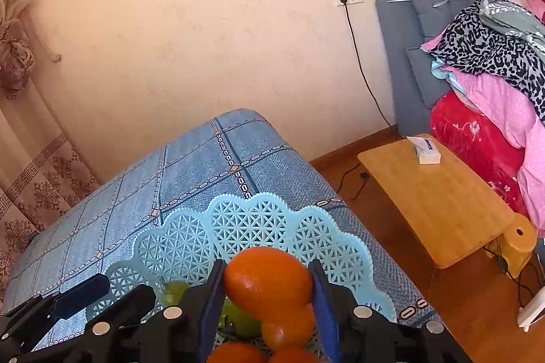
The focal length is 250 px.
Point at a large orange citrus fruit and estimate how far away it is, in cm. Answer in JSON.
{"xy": [267, 282], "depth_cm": 9.8}
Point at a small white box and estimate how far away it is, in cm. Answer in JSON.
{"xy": [426, 151], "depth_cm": 76.4}
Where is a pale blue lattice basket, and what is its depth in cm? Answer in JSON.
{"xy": [182, 250], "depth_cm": 20.6}
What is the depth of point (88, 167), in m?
1.039
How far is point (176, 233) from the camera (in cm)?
20.5
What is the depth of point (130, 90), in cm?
90.0
